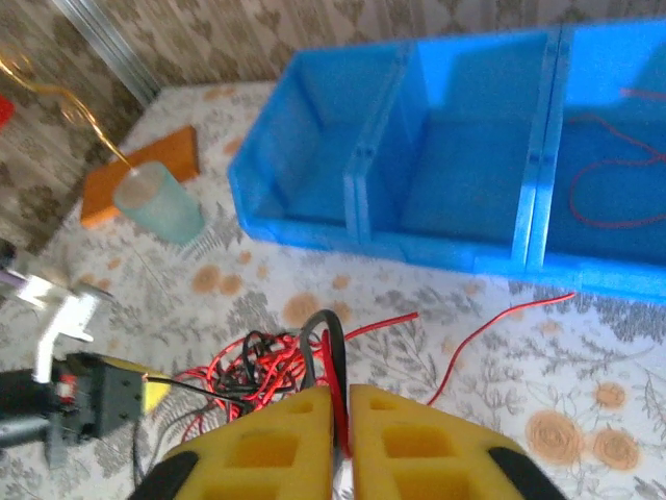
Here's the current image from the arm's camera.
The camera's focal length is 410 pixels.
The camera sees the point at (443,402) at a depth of 13.9 inches.
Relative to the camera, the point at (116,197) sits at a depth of 19.8 inches.
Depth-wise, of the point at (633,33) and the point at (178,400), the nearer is the point at (633,33).
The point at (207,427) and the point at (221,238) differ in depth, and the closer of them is the point at (207,427).
